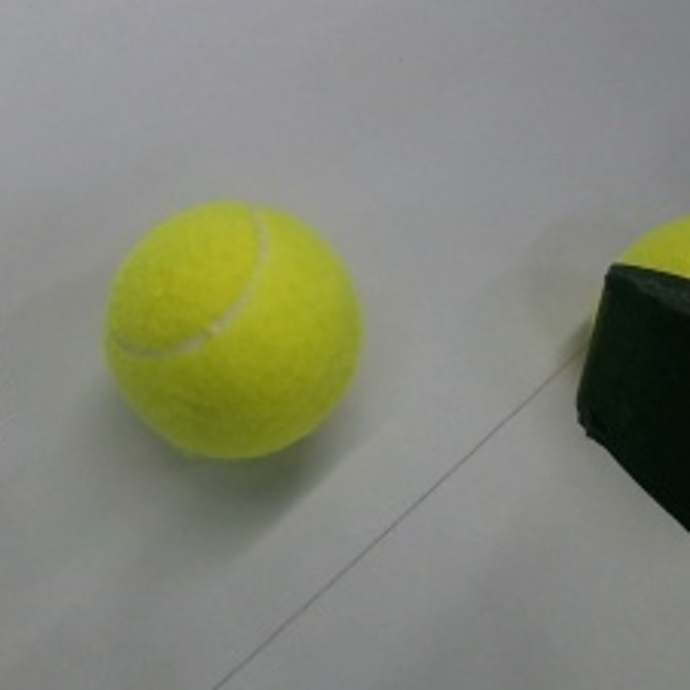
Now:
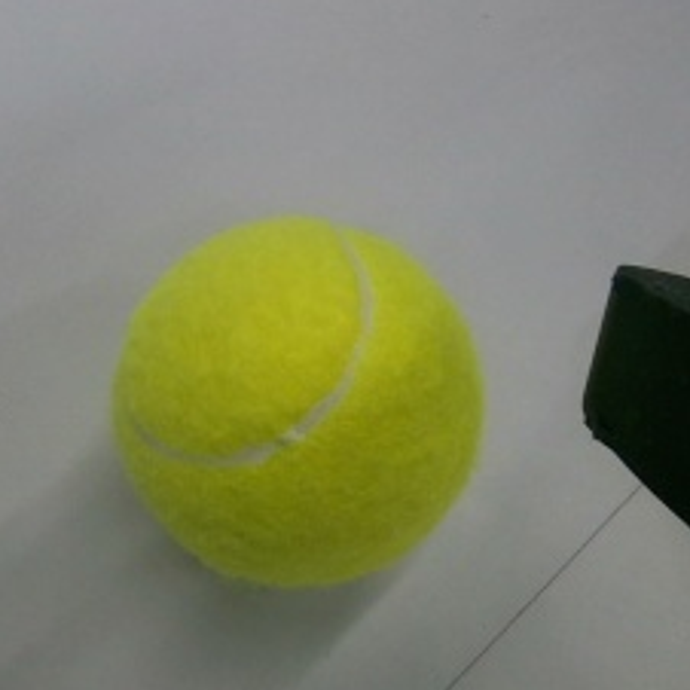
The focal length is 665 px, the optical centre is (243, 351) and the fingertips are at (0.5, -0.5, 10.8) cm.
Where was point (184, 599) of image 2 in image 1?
[165, 488]
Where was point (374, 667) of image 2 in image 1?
[308, 535]
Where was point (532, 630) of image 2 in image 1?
[430, 512]
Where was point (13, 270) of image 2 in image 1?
[25, 266]
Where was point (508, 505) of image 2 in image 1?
[413, 422]
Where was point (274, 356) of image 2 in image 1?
[202, 280]
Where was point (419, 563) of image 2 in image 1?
[343, 463]
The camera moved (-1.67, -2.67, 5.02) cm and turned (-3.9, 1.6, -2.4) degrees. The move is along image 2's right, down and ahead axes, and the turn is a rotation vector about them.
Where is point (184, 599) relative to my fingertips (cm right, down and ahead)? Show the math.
Same point in image 1: (165, 488)
Lens distortion: small
Corrected for the turn = (165, 488) rotated by (3.9, -1.6, 2.4) degrees = (142, 438)
Shift in y = 438 - 599 = -161 px
Pixels from centre = 438 - 351 = 87 px
Depth = (focal length * move down - pixels from centre * move ahead) / shift = (665 * (-2.67) - 87 * 5.02) / (-161) = (-1775.55 - 436.74) / (-161) = -2212.29 / (-161) = 13.7 cm
Right of the camera = (x - centre x) * depth / focal length = (184 - 243) * 13.7 / 665 = -1.2 cm
Down from the camera = (y - centre y) * depth / focal length = (599 - 351) * 13.7 / 665 = 5.1 cm
Offset = (right, down, depth) - fingertips = (-1.2, 5.1, 13.7) - (0.5, -0.5, 10.8) = (-1.7, 5.6, 2.9) cm
Is that point where the fingertips would close? no
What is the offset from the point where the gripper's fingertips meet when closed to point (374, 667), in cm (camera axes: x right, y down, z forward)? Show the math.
Same point in image 1: (308, 535)
Lens distortion: small
Corrected for the turn = (308, 535) rotated by (3.9, -1.6, 2.4) degrees = (282, 489)
Shift in y = 489 - 667 = -178 px
Pixels from centre = 489 - 351 = 138 px
Depth = (focal length * move down - pixels from centre * move ahead) / shift = (665 * (-2.67) - 138 * 5.02) / (-178) = (-1775.55 - 692.76) / (-178) = -2468.31 / (-178) = 13.9 cm
Right of the camera = (x - centre x) * depth / focal length = (374 - 243) * 13.9 / 665 = 2.7 cm
Down from the camera = (y - centre y) * depth / focal length = (667 - 351) * 13.9 / 665 = 6.6 cm
Offset = (right, down, depth) - fingertips = (2.7, 6.6, 13.9) - (0.5, -0.5, 10.8) = (2.2, 7.1, 3.1) cm
Is that point where the fingertips would close? no
